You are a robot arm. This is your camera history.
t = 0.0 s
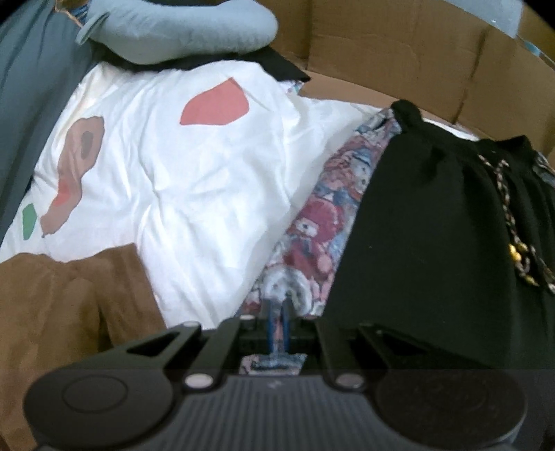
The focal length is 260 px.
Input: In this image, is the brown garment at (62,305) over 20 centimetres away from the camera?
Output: Nope
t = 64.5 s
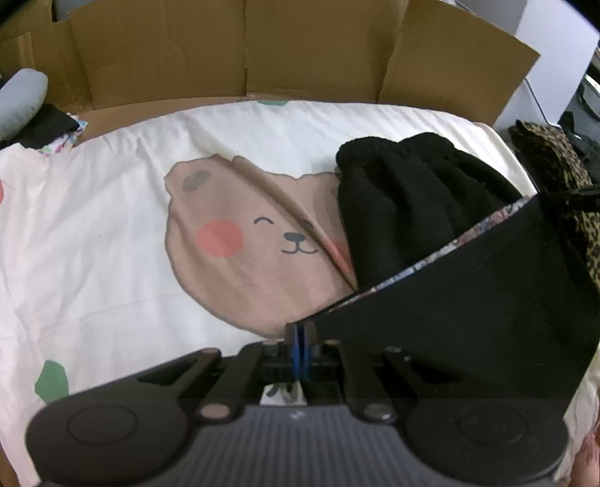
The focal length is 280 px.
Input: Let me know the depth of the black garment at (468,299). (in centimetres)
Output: 16.4 centimetres
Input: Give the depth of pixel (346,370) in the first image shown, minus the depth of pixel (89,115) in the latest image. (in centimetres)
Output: -25.8 centimetres
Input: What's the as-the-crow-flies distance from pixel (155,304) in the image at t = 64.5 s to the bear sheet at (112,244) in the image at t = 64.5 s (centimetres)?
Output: 6.7 centimetres
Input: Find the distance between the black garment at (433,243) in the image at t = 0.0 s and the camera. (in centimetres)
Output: 18.1 centimetres
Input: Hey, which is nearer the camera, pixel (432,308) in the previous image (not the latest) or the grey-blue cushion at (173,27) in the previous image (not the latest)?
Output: Pixel (432,308) in the previous image (not the latest)
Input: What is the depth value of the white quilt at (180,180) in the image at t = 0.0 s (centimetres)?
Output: 20.3 centimetres
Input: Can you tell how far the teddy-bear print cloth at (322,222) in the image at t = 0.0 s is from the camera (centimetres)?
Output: 17.0 centimetres
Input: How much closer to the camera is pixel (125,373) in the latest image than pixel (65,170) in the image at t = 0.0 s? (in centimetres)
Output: 6.2 centimetres
